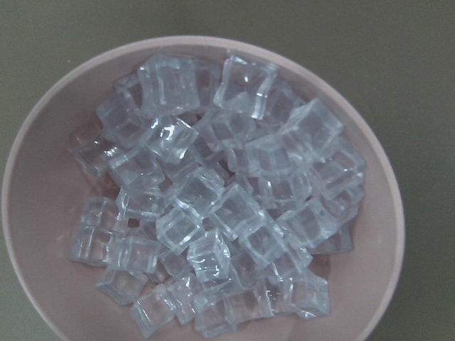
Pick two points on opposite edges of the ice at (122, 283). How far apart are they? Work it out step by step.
Real span ≈ 2.7 cm
Endpoints: (105, 272), (138, 294)
Span in pixels = √((138 - 105)² + (294 - 272)²) = 40 px
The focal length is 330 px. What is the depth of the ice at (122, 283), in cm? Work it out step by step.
Depth = focal length · real span / span in pixels = 330 · 2.7 / 40 = 22.3 cm
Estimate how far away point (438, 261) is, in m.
0.262
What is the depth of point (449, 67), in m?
0.221
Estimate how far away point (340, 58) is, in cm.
22.5
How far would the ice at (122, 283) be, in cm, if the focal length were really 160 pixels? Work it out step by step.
Depth = focal length · real span / span in pixels = 160 · 2.7 / 40 = 10.8 cm
